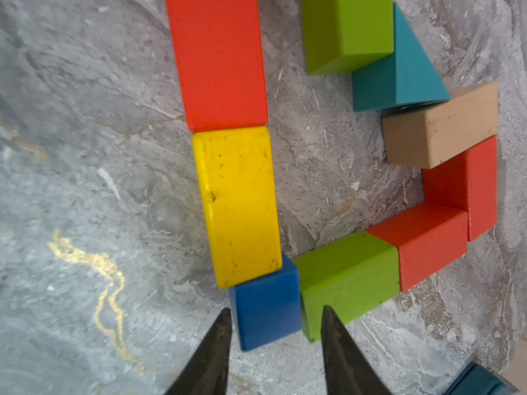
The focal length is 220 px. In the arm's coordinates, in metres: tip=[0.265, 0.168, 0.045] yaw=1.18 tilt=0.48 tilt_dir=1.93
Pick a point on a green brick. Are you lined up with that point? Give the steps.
Green brick: pixel (348, 277)
Spot straight below the gripper: (276, 314)
Error right in the picture ≈ 0.041 m
Error up in the picture ≈ 0.008 m
Picture right, in the arm's axes = (cos(yaw), sin(yaw)) = (cos(1.18), sin(1.18)) = (0.381, 0.925)
Picture up, in the arm's axes = (-sin(yaw), cos(yaw)) = (-0.925, 0.381)
Move = error right × picture right + error up × picture up = 0.041 × (0.381, 0.925) + 0.008 × (-0.925, 0.381) = (0.008, 0.041) m
New position = tip + move = (0.265, 0.168) + (0.008, 0.041) = (0.273, 0.209) m
Length of the move = √(0.008² + 0.041²) = 0.042 m
Lined up (within 0.02 m)? 0.042 ≥ 0.02, so no
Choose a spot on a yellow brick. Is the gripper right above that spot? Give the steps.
Yellow brick: pixel (238, 205)
Spot straight below the gripper: (276, 314)
Error right in the picture ≈ -0.016 m
Error up in the picture ≈ 0.047 m
Picture right, in the arm's axes = (cos(yaw), sin(yaw)) = (cos(1.18), sin(1.18)) = (0.381, 0.925)
Picture up, in the arm's axes = (-sin(yaw), cos(yaw)) = (-0.925, 0.381)
Move = error right × picture right + error up × picture up = -0.016 × (0.381, 0.925) + 0.047 × (-0.925, 0.381) = (-0.050, 0.003) m
New position = tip + move = (0.265, 0.168) + (-0.050, 0.003) = (0.215, 0.171) m
Length of the move = √((-0.050)² + 0.003²) = 0.050 m
Lined up (within 0.02 m)? 0.050 ≥ 0.02, so no
